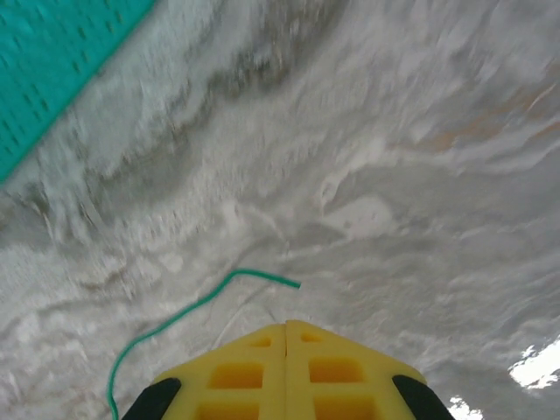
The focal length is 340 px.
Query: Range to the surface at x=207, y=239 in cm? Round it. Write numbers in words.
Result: nineteen centimetres
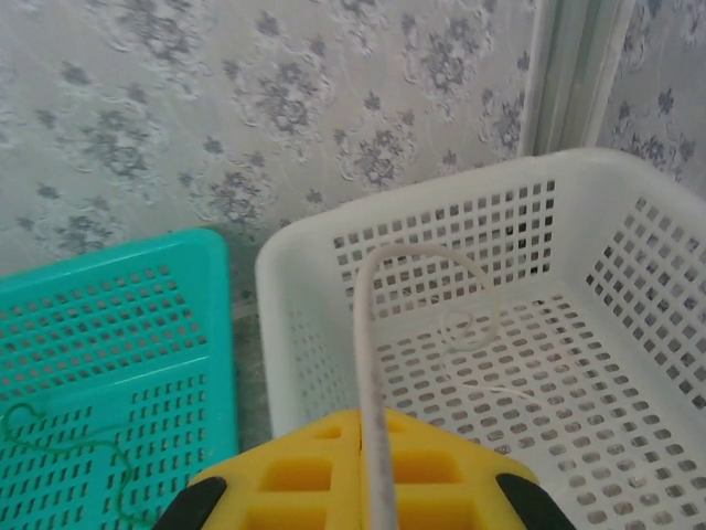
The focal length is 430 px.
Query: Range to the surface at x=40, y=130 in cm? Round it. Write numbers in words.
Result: twenty-six centimetres
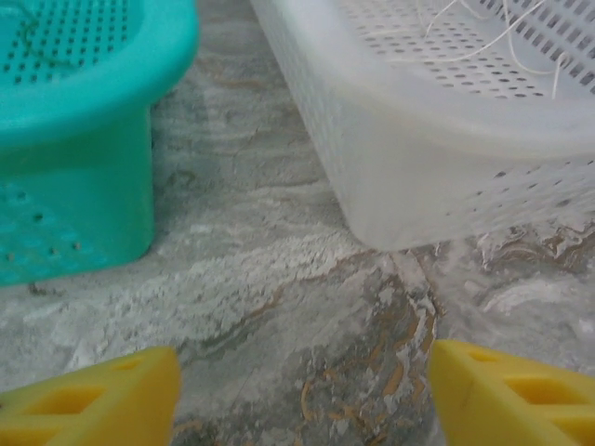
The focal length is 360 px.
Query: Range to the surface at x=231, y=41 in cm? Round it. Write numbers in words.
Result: twenty-eight centimetres
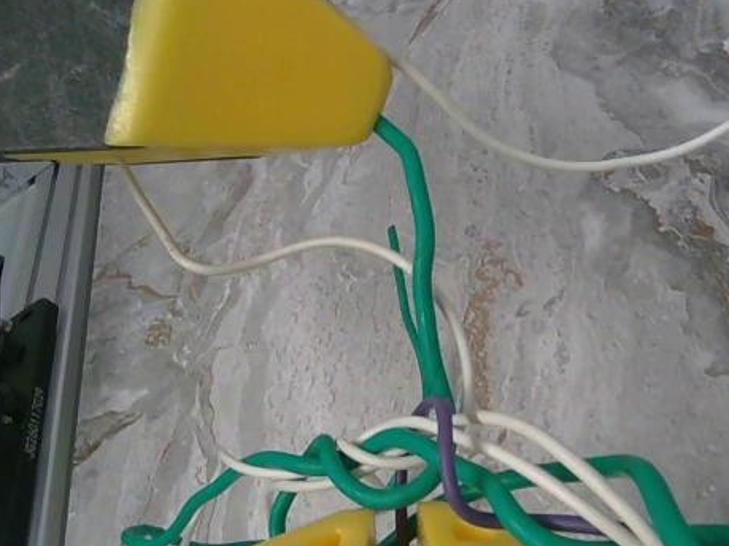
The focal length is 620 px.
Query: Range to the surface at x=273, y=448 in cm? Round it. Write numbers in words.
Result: twenty-three centimetres
